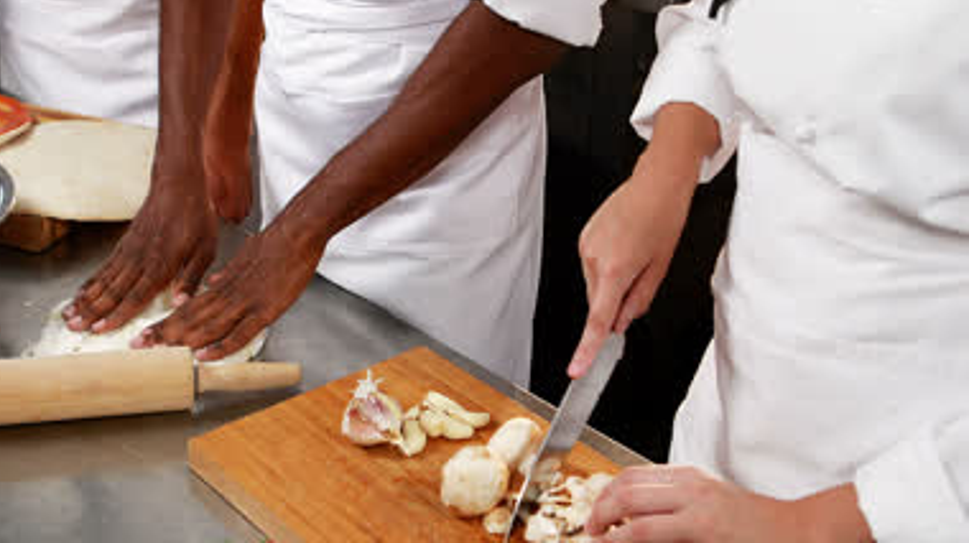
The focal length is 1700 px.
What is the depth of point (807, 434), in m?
1.343
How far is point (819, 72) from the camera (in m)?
1.293
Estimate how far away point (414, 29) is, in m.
1.705
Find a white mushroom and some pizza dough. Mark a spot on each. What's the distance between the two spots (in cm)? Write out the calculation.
White mushroom: pixel (475, 480), depth: about 127.1 cm
Pizza dough: pixel (118, 337), depth: about 149.8 cm
Gap in the image plane: about 31.4 cm
Depth gap = 149.8 - 127.1 = 22.7 cm
Total distance = sqrt(gap in the image plane^2 + depth gap^2) = sqrt(31.4^2 + 22.7^2) = 38.7 cm
